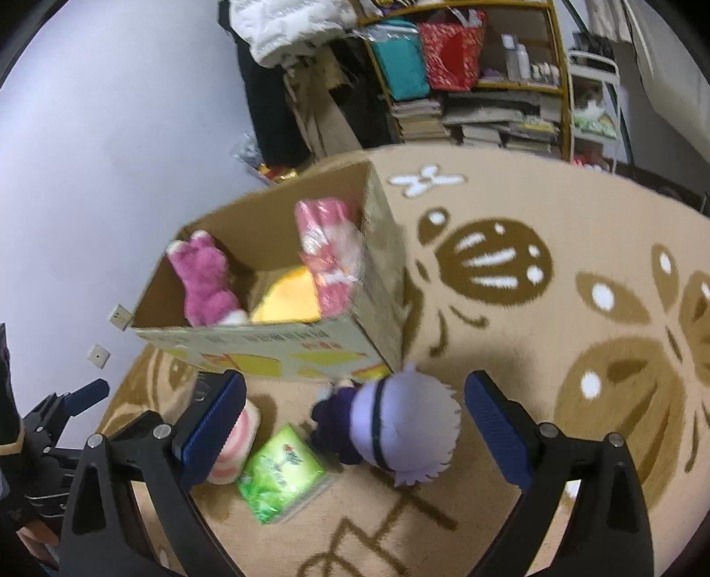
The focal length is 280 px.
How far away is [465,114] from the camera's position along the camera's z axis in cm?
82.6

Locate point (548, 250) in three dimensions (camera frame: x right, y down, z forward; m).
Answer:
(0.193, -0.039, 0.224)

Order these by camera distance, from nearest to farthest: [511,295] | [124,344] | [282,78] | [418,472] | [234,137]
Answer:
[418,472], [511,295], [282,78], [124,344], [234,137]

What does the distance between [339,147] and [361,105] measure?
214mm

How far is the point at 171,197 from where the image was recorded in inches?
35.34

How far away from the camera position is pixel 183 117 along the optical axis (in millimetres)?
804

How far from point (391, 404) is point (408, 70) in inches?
39.65

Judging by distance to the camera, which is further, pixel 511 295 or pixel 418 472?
pixel 511 295

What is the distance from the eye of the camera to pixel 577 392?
5.67 inches

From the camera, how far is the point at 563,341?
17.1 cm

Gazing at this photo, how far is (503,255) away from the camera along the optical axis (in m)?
0.241

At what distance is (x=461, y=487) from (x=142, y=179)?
1233mm

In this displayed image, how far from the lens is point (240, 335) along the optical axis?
0.153 metres

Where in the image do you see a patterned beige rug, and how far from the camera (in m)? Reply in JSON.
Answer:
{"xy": [558, 311], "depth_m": 0.187}

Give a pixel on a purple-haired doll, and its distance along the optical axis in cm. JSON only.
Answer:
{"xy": [401, 432], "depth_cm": 14.3}

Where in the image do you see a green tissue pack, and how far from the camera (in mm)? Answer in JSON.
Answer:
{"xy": [280, 473], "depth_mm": 162}

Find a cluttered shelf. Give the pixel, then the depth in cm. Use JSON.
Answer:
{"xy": [482, 74], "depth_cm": 68.6}

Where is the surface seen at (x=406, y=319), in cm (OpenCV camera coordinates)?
(4.6, 2.7, 24.0)

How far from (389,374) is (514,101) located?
1067mm

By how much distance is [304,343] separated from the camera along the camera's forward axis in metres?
0.153

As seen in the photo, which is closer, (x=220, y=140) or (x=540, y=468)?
(x=540, y=468)
